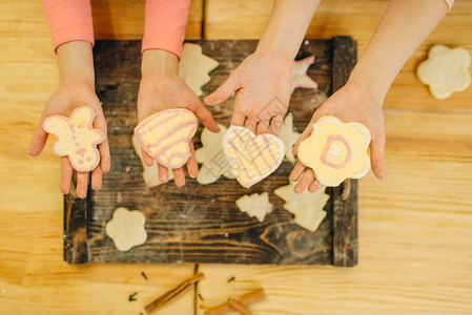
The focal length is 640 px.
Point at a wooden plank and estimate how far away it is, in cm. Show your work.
Pixel: (196, 203)
Opposite edges: (97, 89), (347, 264)
Size in the image = sqrt((347 - 97)**2 + (264 - 89)**2) = 305 px
Real size ~ 42.1 cm
Depth = focal length * real size / size in the image = 640 * 42.1 / 305 = 88.3 cm
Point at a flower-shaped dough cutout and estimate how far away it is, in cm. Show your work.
Pixel: (336, 150)
Opposite edges: (299, 151), (367, 150)
Size in the image = sqrt((367 - 299)**2 + (151 - 150)**2) = 68 px
Real size ~ 8.4 cm
Depth = focal length * real size / size in the image = 640 * 8.4 / 68 = 79.1 cm
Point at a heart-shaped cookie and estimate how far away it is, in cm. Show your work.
Pixel: (251, 154)
Opposite edges: (223, 141), (278, 166)
Size in the image = sqrt((278 - 223)**2 + (166 - 141)**2) = 60 px
Real size ~ 7.6 cm
Depth = focal length * real size / size in the image = 640 * 7.6 / 60 = 81.1 cm
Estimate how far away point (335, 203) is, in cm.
87.0
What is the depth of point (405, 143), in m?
0.911
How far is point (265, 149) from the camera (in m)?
0.807
